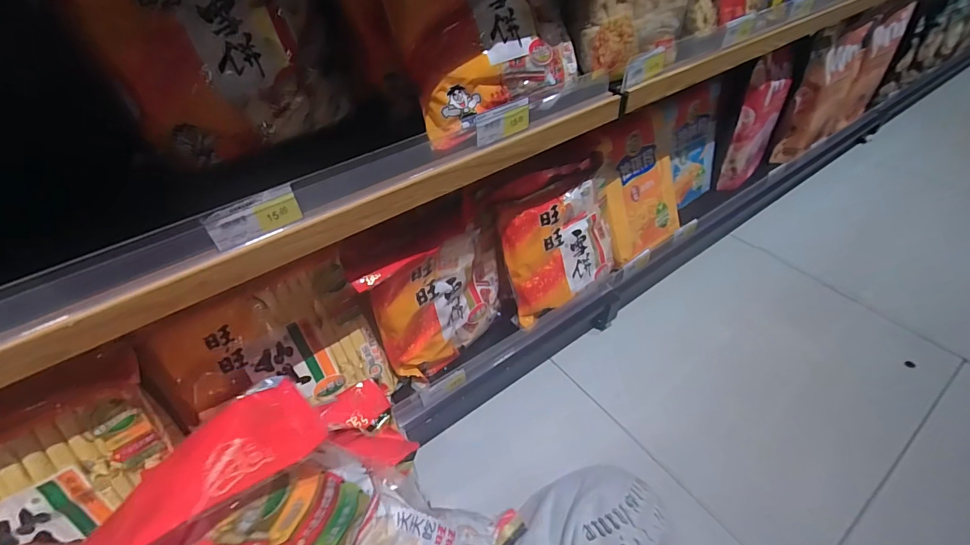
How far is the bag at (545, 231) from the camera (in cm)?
75.1
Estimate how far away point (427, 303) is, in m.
0.633
